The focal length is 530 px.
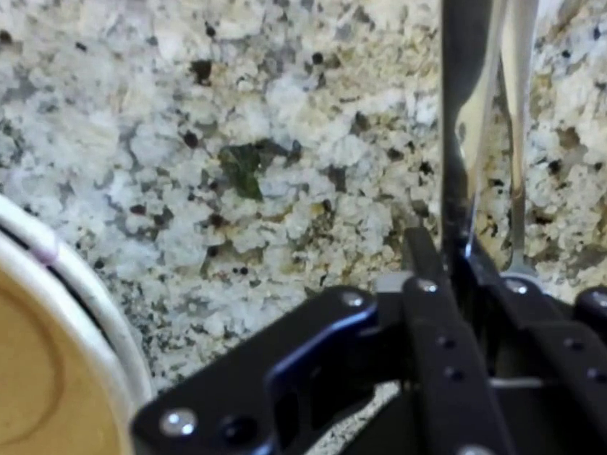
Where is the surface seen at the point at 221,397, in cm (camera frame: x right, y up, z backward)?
(-1.4, -2.9, -9.1)

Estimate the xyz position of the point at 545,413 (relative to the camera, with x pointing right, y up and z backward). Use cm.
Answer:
(4.0, -3.1, -8.6)

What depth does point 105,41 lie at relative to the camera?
21.2 centimetres

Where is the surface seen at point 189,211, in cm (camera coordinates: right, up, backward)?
(-5.0, 0.7, -23.9)

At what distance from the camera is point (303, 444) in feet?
0.350

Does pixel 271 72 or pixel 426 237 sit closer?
pixel 426 237

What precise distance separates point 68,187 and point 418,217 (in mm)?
153

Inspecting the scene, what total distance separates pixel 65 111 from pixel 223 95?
0.063 metres

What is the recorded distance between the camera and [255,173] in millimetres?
232

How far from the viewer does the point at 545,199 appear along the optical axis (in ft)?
0.781

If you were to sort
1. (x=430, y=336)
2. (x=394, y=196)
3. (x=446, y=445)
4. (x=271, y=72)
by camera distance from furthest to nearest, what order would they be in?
(x=394, y=196) → (x=271, y=72) → (x=430, y=336) → (x=446, y=445)

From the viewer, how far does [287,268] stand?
252mm

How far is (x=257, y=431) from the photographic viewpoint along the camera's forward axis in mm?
87

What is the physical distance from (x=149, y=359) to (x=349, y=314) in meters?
0.185

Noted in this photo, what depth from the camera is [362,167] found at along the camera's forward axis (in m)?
0.232

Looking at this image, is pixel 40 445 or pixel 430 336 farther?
pixel 40 445

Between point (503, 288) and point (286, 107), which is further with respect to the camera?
point (286, 107)

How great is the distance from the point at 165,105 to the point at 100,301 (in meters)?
0.084

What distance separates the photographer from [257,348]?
10.3cm

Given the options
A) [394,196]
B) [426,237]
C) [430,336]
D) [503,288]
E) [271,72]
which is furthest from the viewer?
[394,196]

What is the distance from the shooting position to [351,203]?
23.8 cm

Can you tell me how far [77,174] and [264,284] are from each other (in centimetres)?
9.4

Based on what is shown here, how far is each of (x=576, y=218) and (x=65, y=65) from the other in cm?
23.1
